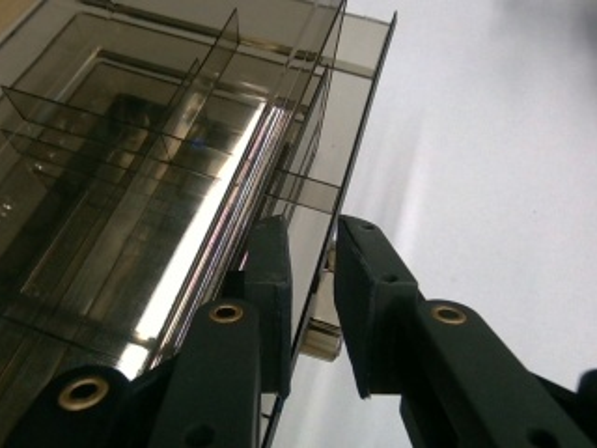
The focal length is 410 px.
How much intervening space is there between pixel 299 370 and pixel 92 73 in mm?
180

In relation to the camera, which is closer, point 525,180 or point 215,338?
point 215,338

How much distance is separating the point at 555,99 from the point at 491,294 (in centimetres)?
16.4

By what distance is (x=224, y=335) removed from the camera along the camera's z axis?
0.213 feet

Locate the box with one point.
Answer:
(112,187)

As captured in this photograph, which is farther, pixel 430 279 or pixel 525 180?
pixel 525 180

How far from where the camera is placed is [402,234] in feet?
0.759

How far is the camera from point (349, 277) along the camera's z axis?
0.296 ft

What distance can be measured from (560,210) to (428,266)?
96 mm

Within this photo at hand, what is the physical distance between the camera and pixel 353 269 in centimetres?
8.8

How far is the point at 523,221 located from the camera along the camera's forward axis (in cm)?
24.4

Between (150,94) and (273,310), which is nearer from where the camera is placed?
(273,310)

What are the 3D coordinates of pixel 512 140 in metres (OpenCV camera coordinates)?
(0.140, -0.054, 0.272)

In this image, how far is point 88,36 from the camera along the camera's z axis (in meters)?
0.193

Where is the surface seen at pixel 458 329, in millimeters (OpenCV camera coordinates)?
(26, 17, 68)

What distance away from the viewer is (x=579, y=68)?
0.312m

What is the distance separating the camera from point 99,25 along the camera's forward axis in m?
0.189

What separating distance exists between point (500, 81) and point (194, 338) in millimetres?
309
